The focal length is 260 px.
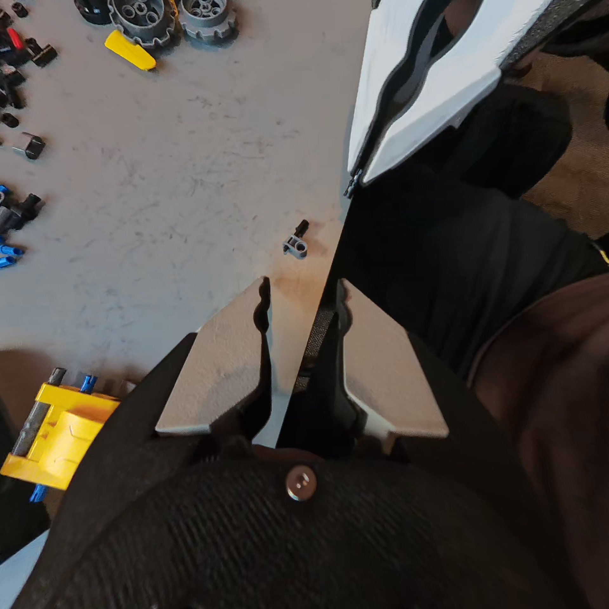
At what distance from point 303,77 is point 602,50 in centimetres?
19.8

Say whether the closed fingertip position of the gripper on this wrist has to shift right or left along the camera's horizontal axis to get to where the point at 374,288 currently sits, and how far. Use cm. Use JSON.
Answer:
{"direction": "right", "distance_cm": 8.1}

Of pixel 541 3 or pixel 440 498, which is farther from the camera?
pixel 541 3

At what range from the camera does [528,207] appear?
0.275 meters

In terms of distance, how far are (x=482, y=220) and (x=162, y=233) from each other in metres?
0.290

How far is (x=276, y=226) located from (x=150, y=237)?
0.256 ft

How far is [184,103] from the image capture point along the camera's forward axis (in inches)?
6.87

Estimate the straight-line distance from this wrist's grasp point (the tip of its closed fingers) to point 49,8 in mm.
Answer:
267

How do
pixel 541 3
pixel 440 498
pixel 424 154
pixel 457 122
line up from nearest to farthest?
pixel 440 498 → pixel 541 3 → pixel 457 122 → pixel 424 154

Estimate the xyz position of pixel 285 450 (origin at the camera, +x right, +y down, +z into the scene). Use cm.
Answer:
(-1.1, 8.2, 14.3)

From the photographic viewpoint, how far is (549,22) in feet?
0.293

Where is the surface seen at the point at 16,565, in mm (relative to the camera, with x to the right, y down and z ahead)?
(-143, 130, 127)

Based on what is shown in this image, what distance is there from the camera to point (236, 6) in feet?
0.620

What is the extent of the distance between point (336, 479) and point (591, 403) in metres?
0.199

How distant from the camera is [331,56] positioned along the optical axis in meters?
0.186

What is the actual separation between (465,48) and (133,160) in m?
0.187

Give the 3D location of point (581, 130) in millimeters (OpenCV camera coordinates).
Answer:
(1074, -675, 990)

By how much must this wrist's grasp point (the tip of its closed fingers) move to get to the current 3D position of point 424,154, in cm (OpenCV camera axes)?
(28.2, -33.7, 44.8)

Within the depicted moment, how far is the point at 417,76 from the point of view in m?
0.143

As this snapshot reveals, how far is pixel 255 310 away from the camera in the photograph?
104 millimetres

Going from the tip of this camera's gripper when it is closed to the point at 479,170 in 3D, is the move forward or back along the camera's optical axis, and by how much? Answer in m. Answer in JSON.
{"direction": "forward", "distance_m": 0.411}

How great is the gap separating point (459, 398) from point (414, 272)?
22.3cm

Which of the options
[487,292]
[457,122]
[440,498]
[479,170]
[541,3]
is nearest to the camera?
[440,498]

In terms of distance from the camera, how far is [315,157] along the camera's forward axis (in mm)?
173

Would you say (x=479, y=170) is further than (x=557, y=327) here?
Yes

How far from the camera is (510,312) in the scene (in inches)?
9.89

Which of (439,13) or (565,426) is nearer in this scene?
(439,13)
